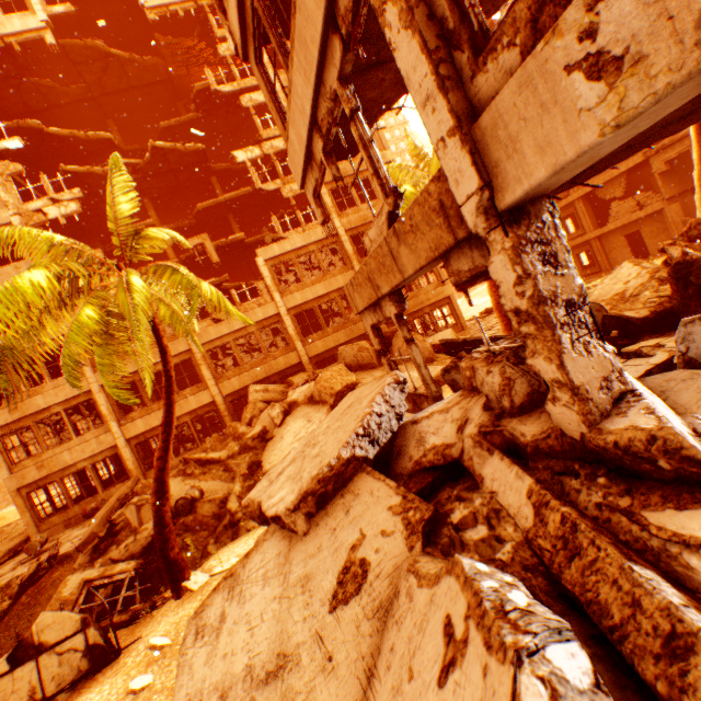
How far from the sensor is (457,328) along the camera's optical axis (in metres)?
22.0

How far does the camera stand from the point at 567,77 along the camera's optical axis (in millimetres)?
1950

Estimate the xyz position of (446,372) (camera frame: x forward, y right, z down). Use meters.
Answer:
(6.24, 1.71, 0.40)

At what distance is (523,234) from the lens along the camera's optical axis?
279 cm

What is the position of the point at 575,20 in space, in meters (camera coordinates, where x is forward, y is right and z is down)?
(1.81, 1.16, -1.70)

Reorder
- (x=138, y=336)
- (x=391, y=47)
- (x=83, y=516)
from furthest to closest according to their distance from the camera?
1. (x=83, y=516)
2. (x=138, y=336)
3. (x=391, y=47)

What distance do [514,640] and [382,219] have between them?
459cm

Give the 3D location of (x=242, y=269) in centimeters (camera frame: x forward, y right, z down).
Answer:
(3033, -934, -697)

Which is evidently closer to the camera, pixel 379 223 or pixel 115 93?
pixel 379 223

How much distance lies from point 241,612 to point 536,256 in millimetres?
4524

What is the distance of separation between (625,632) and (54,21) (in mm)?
33990

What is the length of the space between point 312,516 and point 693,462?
357cm

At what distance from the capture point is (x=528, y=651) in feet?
4.67

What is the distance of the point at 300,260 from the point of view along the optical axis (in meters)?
23.3

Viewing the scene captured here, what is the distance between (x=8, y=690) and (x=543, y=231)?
8.46m

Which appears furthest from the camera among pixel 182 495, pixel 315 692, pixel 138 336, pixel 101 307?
pixel 182 495

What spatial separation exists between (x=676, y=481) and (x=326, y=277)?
1907cm

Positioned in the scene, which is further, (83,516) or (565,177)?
(83,516)

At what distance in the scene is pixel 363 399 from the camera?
5719 millimetres

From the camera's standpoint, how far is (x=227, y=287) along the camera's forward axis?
21.7 m

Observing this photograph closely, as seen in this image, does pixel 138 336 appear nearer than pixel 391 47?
No

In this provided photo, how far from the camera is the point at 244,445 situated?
13.1 meters

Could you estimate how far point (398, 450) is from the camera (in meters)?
5.02
